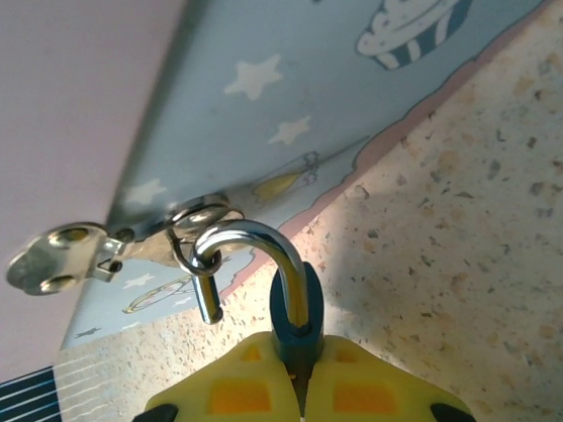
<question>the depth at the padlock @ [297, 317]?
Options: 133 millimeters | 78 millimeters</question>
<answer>78 millimeters</answer>
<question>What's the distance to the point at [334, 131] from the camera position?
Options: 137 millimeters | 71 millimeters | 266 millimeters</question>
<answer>71 millimeters</answer>
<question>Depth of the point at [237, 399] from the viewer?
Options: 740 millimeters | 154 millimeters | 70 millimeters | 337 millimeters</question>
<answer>70 millimeters</answer>
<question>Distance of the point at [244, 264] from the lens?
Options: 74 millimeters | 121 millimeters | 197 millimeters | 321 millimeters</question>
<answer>121 millimeters</answer>
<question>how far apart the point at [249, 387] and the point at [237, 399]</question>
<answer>3 millimeters</answer>
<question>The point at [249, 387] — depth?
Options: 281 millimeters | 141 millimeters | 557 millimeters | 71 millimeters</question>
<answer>71 millimeters</answer>
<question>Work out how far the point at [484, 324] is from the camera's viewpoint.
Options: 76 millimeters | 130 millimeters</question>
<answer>76 millimeters</answer>
